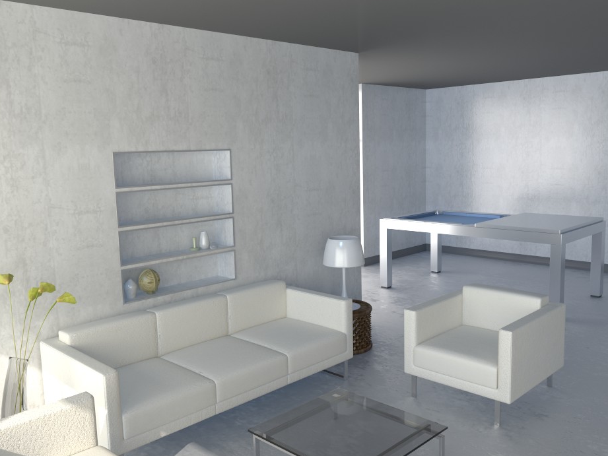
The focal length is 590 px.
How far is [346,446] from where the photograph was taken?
291 cm

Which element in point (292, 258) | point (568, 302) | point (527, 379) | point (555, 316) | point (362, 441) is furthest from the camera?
point (568, 302)

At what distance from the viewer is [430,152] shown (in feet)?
29.6

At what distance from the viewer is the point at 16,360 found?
9.62ft

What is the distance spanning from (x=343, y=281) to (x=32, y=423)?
9.30ft

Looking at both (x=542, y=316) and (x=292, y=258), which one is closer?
(x=542, y=316)

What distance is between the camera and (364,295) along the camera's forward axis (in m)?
6.60

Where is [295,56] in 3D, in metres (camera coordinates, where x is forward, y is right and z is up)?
(4.73, -0.07, 1.39)

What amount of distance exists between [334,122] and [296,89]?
526 mm

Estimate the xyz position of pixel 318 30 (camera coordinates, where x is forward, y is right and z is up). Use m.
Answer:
(4.18, 0.10, 1.42)

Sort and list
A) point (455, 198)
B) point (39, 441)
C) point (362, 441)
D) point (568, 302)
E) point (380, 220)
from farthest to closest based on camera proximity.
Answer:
point (455, 198)
point (380, 220)
point (568, 302)
point (362, 441)
point (39, 441)

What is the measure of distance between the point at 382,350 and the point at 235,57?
2.59 meters

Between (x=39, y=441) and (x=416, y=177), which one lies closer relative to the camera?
(x=39, y=441)

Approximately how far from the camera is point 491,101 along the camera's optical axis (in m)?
8.20

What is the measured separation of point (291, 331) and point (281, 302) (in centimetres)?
40

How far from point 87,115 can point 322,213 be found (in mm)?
2205

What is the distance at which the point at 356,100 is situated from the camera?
17.4 ft

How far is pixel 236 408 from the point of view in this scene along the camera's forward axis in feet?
12.5

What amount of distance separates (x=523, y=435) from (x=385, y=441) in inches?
37.1

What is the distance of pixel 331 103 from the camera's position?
5066 mm

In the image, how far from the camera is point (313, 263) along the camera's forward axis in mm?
5068

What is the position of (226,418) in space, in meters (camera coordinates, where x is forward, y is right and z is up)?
(3.68, -0.48, -1.19)

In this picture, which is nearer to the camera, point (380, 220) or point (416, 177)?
point (380, 220)
